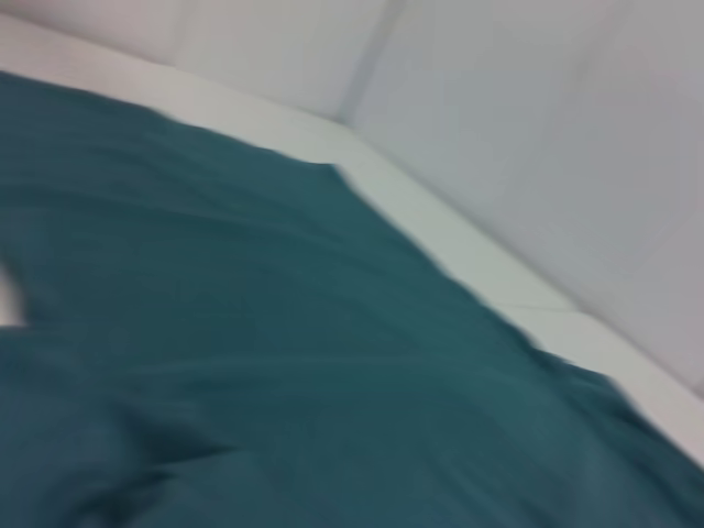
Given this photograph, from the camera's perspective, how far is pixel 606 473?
1.766 feet

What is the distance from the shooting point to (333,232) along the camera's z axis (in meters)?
0.737

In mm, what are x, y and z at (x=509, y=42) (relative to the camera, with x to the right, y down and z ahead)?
(255, -350, 1044)

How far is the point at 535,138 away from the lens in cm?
101.6

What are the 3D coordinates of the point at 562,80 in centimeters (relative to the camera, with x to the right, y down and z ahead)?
(31.8, -27.4, 98.7)

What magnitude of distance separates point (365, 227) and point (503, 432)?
13.96 inches

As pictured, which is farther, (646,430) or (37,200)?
(646,430)

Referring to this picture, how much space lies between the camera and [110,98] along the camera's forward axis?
0.754 metres

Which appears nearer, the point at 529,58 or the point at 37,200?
the point at 37,200

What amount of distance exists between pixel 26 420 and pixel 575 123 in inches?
34.16

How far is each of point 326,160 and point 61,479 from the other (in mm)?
767

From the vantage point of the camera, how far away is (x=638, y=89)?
91.3 centimetres

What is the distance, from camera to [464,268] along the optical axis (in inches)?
33.93

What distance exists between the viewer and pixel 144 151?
0.668 metres

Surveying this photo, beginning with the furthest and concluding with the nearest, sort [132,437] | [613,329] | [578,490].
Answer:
[613,329]
[578,490]
[132,437]

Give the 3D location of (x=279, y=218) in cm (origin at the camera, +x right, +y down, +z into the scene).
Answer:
(-6.7, -5.2, 69.0)

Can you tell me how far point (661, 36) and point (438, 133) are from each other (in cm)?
36.4

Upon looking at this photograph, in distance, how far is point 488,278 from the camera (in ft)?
2.874

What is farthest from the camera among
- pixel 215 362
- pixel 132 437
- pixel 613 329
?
pixel 613 329

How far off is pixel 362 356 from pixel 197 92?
1.965ft

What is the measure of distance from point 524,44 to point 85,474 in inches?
36.83

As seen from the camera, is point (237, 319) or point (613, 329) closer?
point (237, 319)

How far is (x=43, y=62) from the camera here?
75.6 centimetres
